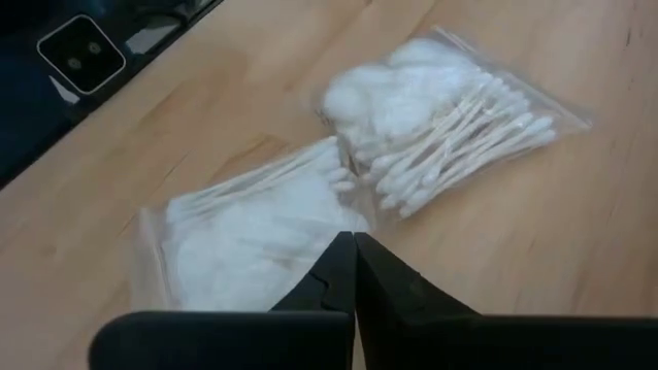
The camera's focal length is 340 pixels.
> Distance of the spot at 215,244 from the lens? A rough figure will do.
0.14 m.
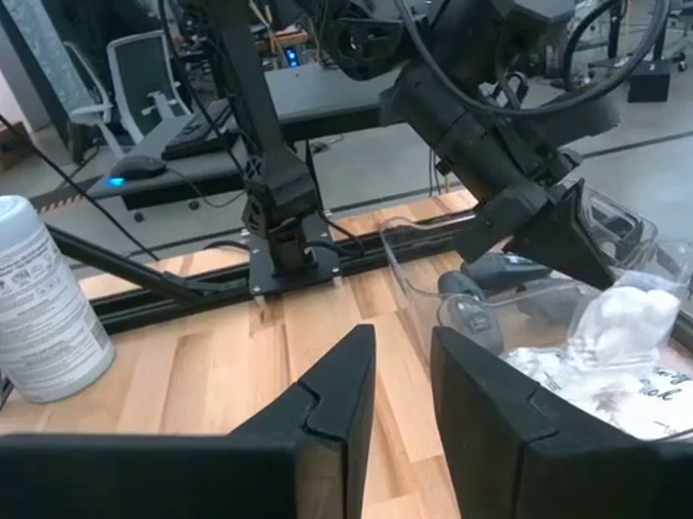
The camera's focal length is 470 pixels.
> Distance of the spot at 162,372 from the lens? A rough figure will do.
0.55 m.
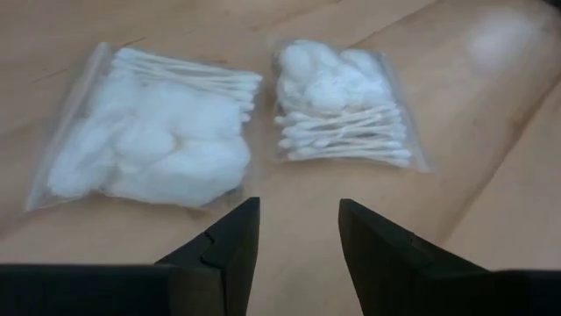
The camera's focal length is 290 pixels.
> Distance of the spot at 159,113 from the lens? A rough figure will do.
0.13 m.
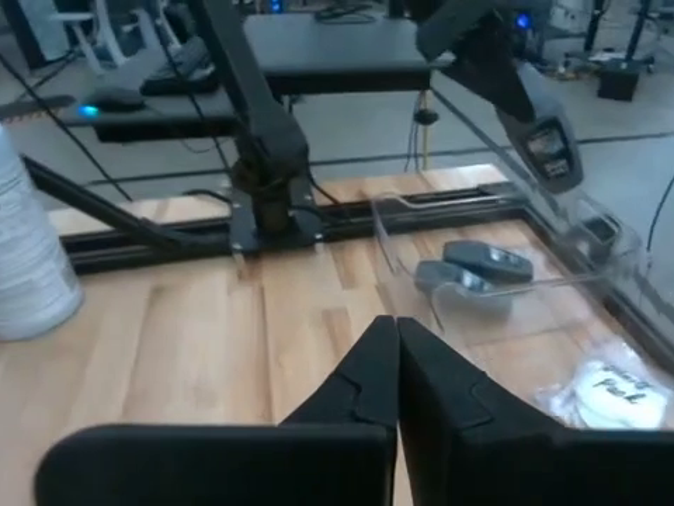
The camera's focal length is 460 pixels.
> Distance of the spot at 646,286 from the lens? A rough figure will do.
0.45 m.
